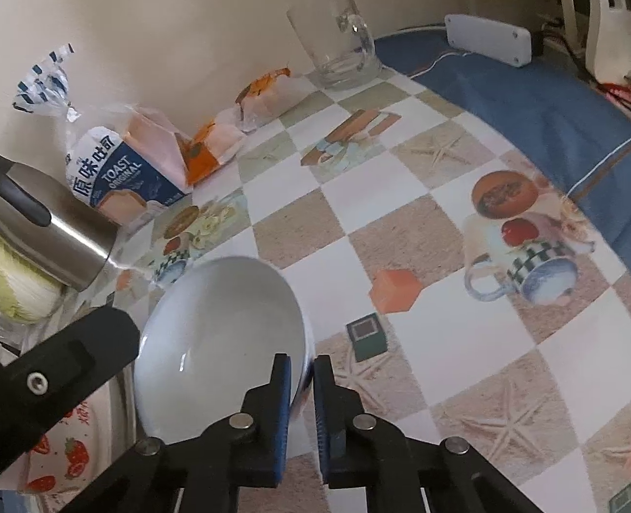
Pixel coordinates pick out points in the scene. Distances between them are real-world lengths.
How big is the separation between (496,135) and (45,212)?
0.478 metres

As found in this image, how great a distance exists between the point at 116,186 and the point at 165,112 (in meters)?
0.164

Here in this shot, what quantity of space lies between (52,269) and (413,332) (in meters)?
0.478

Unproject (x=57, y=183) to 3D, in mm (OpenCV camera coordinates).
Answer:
(-375, -120, 313)

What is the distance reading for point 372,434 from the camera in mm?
68

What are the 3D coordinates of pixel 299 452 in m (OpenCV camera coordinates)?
(-0.008, 0.109, 0.142)

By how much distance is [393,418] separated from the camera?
135 mm

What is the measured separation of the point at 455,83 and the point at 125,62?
0.430 m

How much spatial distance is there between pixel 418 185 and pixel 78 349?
0.708 ft

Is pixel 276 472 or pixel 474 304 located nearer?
pixel 276 472

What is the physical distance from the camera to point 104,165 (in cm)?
27.1

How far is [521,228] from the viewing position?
15.7cm

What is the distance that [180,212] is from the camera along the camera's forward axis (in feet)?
1.071

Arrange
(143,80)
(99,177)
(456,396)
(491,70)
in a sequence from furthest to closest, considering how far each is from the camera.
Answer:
(143,80) > (99,177) > (491,70) > (456,396)

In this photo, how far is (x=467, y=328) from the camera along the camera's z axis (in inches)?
5.66

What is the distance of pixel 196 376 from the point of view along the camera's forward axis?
0.161 metres

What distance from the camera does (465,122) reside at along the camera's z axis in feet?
0.720

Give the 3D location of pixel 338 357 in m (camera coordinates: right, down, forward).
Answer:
(0.014, 0.058, 0.166)

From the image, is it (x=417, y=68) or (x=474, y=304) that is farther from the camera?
(x=417, y=68)

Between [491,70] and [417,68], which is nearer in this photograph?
[491,70]

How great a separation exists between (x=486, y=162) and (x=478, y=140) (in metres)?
0.027

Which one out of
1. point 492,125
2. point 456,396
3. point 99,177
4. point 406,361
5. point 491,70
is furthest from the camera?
point 99,177

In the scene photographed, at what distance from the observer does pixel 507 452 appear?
10.0cm
